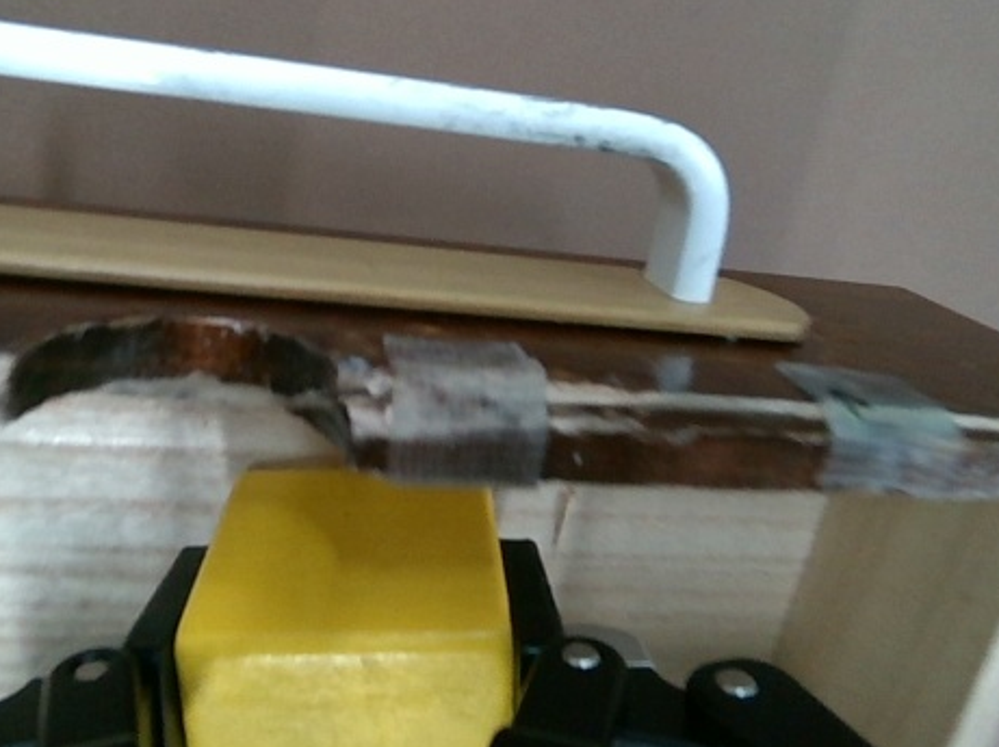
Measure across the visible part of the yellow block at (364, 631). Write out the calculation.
Physical size ≈ 4.7 cm
Edges: (178, 631), (510, 631)
Size in pixels = 510 − 178 = 332 px
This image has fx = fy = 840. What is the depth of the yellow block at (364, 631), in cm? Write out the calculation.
Depth = focal length × physical size ÷ size in pixels = 840 × 4.7 ÷ 332 = 11.9 cm
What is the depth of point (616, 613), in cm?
19.1
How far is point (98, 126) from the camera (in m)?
0.26
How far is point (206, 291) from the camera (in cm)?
11.7
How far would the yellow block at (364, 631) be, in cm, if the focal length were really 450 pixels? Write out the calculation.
Depth = focal length × physical size ÷ size in pixels = 450 × 4.7 ÷ 332 = 6.4 cm
